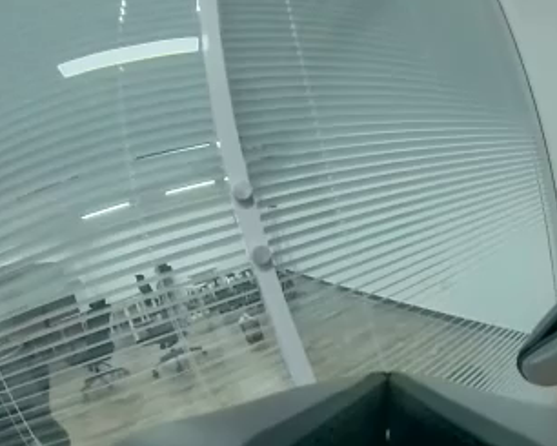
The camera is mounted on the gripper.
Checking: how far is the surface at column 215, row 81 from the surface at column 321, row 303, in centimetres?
34.8

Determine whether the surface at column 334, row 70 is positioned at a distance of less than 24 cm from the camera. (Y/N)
N.

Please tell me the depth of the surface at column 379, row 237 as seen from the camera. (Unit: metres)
0.462

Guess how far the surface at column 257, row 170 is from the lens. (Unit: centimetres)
43.2

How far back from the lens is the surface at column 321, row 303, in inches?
15.8

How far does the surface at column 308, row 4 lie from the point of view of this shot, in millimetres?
491

